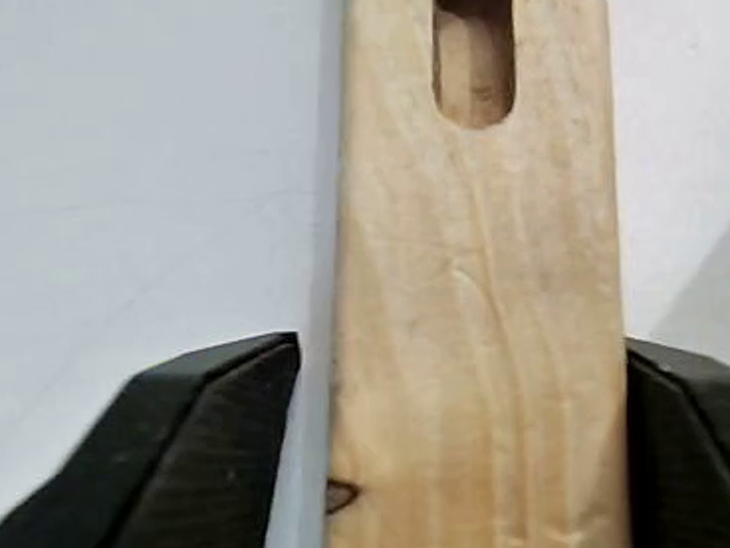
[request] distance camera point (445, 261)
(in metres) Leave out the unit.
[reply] 0.083
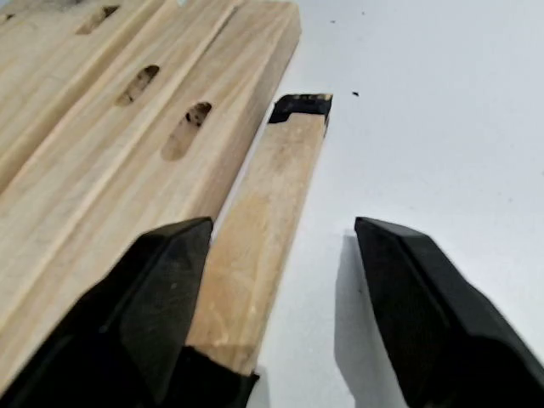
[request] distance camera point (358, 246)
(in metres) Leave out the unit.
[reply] 0.098
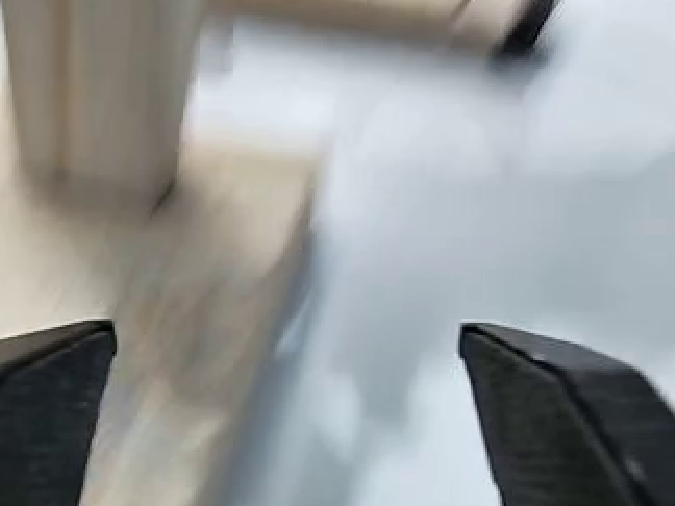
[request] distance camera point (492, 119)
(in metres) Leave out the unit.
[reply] 0.222
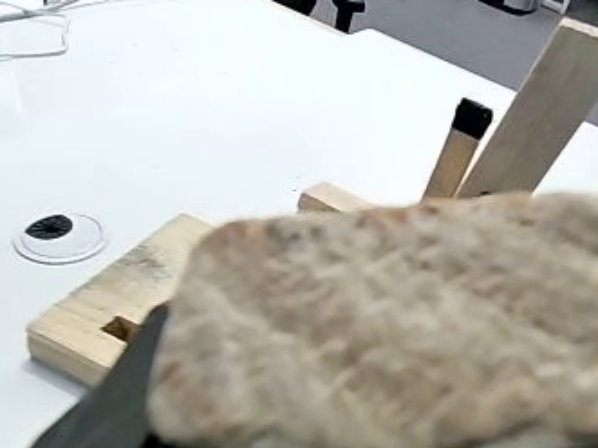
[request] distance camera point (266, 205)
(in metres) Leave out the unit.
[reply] 0.485
